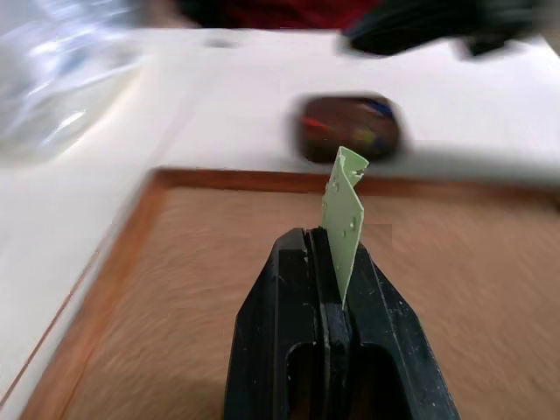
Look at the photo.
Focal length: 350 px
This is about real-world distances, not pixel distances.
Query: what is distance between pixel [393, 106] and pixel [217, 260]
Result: Around 0.224 m.
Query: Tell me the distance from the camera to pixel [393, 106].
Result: Around 0.322 m.
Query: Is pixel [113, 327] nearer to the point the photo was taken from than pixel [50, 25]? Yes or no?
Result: Yes.
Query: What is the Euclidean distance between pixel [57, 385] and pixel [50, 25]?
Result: Around 0.283 m.
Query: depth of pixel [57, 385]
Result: Around 0.157 m.
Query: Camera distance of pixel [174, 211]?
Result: Around 0.236 m.
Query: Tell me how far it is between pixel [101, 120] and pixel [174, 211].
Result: Around 0.167 m.
